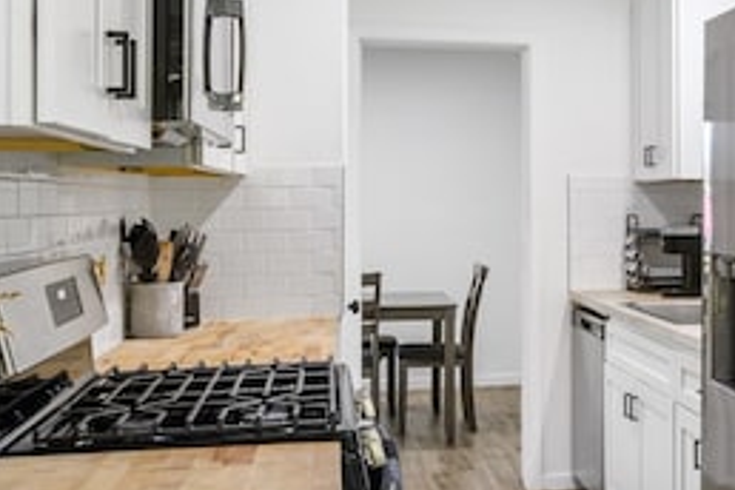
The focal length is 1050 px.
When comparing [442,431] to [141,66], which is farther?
[442,431]

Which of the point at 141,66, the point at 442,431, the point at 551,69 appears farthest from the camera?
the point at 442,431

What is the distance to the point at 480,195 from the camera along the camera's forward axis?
7.23 m

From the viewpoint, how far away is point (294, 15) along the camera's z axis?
12.3 ft

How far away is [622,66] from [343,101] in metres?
1.47

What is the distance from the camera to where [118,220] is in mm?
3285

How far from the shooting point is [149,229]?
342cm

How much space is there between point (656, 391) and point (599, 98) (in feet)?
5.47

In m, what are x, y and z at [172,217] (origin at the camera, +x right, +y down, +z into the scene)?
(-0.63, -0.09, 3.76)

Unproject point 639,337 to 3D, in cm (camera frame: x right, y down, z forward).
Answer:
(93, 32, 354)

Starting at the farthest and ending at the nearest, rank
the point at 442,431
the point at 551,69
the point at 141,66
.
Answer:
the point at 442,431 → the point at 551,69 → the point at 141,66

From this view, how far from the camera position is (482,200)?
725cm

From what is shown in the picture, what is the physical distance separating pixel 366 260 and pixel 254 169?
3587mm

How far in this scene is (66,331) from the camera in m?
2.34

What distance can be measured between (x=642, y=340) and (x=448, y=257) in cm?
380

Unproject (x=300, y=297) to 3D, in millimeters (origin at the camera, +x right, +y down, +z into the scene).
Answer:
(-215, 181, 3793)

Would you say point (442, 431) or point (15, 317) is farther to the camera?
point (442, 431)

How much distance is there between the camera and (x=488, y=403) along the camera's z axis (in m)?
6.87

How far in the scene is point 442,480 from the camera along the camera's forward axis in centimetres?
495

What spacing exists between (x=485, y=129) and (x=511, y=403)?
1866 mm

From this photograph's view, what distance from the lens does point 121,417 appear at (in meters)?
2.05

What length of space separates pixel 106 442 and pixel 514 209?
5.62 metres
